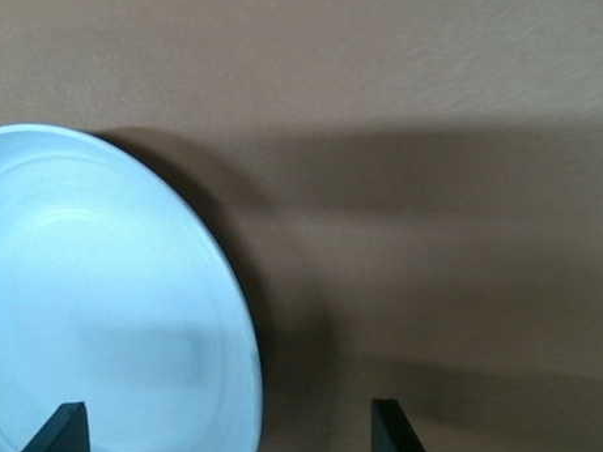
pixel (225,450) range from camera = 8.2in.
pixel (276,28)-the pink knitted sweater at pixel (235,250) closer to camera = No pink knitted sweater visible.
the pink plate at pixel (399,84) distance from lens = Not in the image.
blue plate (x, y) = (66,306)
